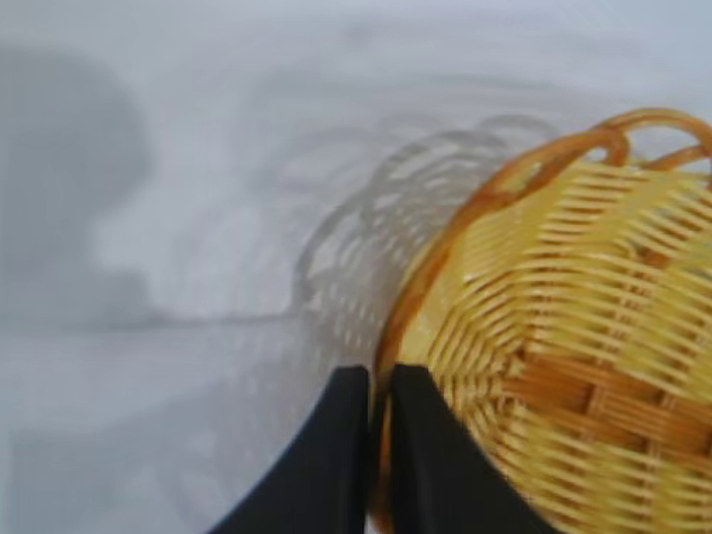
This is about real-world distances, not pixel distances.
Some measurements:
Work out how far pixel (253, 173) is from pixel (466, 70). Around 5.9 centimeters, point to point.
How far does the camera sit from pixel (530, 533)? Its depth is about 7.4 centimeters.
What's the as-the-crow-flies distance from pixel (136, 354) to pixel (263, 181)? approx 4.5 centimeters
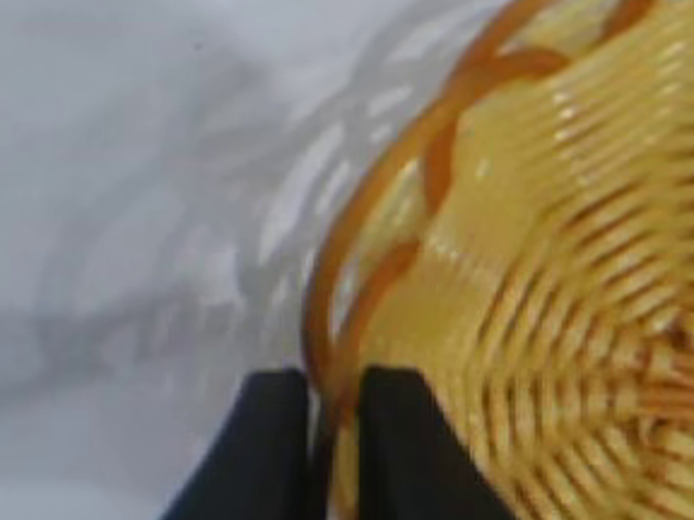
Work out how far pixel (353, 121) is from pixel (85, 374). Around 5.0 centimeters, point to point.
How far does the camera sit from pixel (678, 309)? Its depth is about 16.4 centimeters.
What's the as-the-crow-flies distance from pixel (678, 309) to pixel (206, 63)? approx 7.1 centimeters
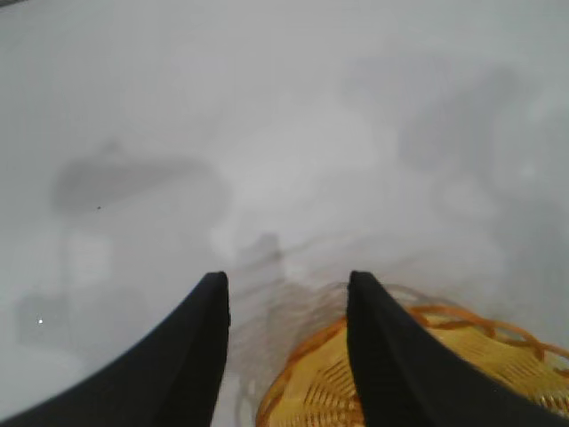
Work out how far pixel (65, 97) is from pixel (400, 245). Around 18.6 centimeters, point to point.
How far does the camera sit from pixel (548, 189)? Its depth is about 25.8 centimeters.
What's the as-the-crow-flies distance from pixel (396, 297) to pixel (548, 189)? approx 10.6 centimeters
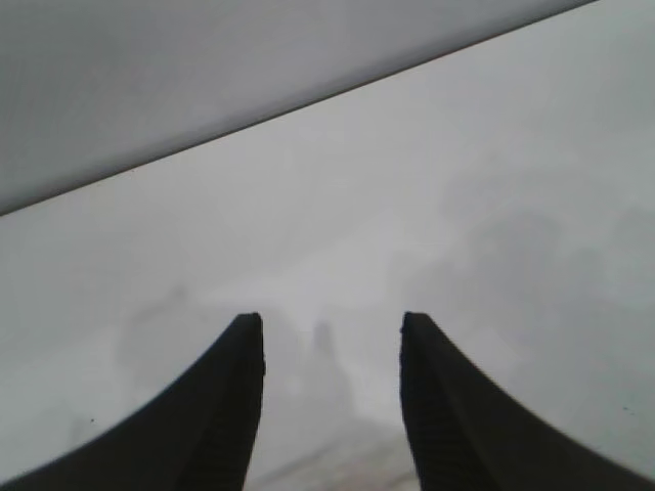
Work out how far pixel (496, 157) is from pixel (99, 49). Around 22.4 centimeters, point to point.
How far does the camera sit from pixel (114, 321)? Its depth is about 25.5 centimeters.
What's the as-the-crow-flies distance from pixel (114, 321) to pixel (208, 360)? approx 18.1 centimeters
